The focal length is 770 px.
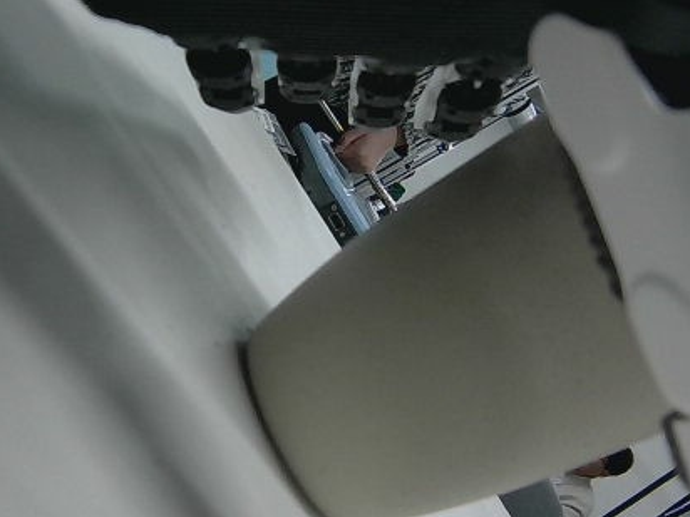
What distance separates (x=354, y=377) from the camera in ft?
0.531

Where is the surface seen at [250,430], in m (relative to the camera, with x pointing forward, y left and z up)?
(0.162, 0.020, -0.036)

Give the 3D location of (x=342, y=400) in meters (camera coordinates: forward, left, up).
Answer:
(0.163, 0.001, -0.030)

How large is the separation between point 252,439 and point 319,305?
33mm

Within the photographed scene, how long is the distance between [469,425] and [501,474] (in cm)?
1.4

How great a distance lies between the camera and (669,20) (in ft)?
0.227

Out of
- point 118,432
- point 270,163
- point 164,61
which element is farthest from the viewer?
point 270,163

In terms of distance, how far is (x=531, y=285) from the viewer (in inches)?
5.85

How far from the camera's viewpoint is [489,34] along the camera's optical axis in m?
0.088

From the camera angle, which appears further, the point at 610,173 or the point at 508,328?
the point at 508,328

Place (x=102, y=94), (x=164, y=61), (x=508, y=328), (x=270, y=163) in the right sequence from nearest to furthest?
(x=508, y=328), (x=102, y=94), (x=164, y=61), (x=270, y=163)

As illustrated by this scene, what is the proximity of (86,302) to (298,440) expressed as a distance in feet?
0.215

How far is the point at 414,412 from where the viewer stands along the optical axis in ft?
0.517

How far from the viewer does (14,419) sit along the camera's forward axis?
8.7cm

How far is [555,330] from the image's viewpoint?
0.148m

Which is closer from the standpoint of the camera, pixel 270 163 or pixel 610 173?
pixel 610 173

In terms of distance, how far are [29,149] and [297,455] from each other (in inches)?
3.35

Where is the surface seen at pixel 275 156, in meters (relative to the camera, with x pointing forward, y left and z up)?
(0.468, 0.042, 0.062)

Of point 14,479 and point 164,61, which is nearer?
point 14,479

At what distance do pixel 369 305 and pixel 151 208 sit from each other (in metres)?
0.057

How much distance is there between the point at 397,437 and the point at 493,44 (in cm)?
9.4

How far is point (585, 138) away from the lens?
0.080 m

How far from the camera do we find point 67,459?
93mm
